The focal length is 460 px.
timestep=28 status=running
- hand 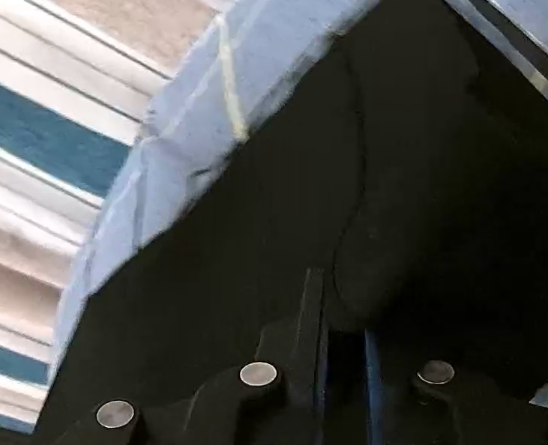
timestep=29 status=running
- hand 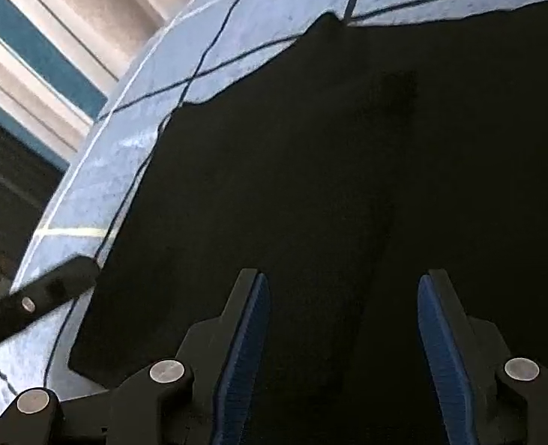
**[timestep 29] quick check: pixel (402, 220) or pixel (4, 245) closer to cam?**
Pixel (402, 220), by the look of it.

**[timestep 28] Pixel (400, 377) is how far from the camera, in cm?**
8.2 cm, roughly.

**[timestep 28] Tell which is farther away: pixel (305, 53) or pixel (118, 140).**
Pixel (118, 140) is further.

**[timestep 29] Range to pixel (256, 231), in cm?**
That's 20.6 cm.

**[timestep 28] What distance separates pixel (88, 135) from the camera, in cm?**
62.7 cm or so.

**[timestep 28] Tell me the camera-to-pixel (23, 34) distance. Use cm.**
I'd say 53.7 cm.

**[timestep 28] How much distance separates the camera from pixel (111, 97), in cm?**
62.0 cm, roughly.

